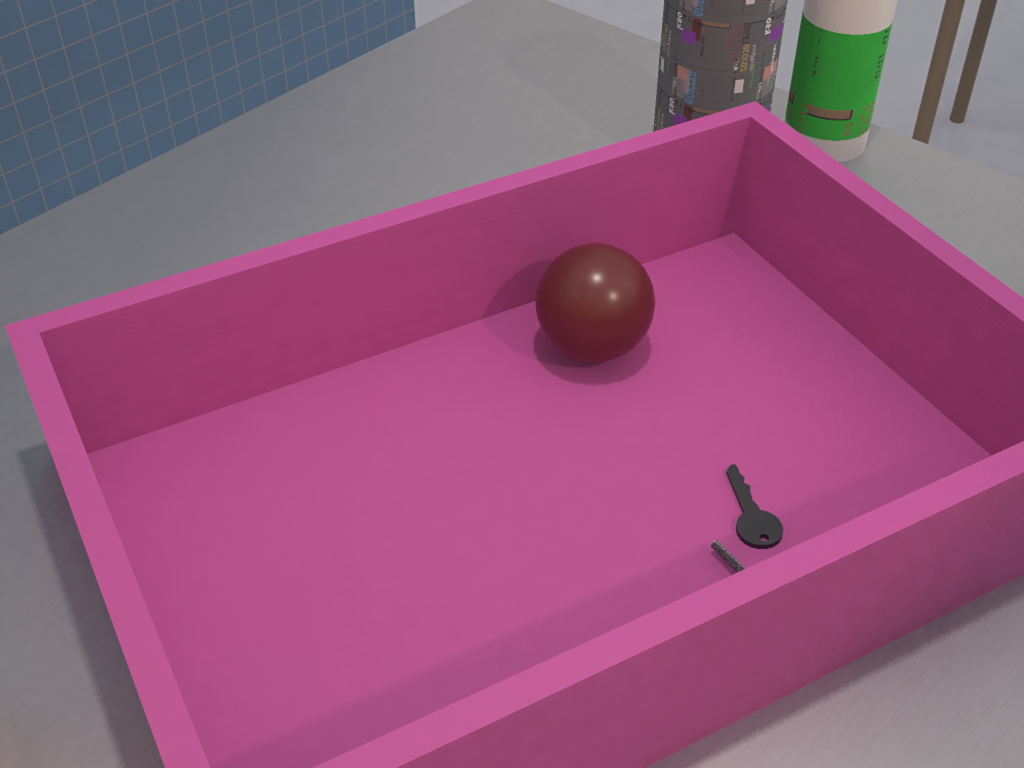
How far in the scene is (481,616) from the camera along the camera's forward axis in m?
0.483

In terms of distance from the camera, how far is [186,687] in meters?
0.459

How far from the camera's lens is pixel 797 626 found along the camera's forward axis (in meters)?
0.427

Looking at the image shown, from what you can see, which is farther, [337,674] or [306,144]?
[306,144]

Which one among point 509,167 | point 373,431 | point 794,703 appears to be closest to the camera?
point 794,703

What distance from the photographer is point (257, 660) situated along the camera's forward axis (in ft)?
1.536

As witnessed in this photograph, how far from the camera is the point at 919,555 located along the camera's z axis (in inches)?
17.35

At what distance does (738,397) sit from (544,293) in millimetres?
103

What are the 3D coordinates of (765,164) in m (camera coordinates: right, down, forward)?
(0.129, -0.112, 0.626)

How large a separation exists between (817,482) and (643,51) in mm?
405

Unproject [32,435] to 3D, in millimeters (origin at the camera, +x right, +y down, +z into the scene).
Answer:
(-220, 24, 563)

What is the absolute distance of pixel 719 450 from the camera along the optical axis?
550 millimetres

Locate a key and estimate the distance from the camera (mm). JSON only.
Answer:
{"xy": [752, 516], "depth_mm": 517}

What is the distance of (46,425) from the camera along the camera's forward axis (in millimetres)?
460

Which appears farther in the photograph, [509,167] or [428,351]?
[509,167]

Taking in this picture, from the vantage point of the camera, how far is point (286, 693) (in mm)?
457

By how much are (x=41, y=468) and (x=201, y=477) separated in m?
0.074

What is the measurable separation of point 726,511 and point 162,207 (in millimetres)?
373
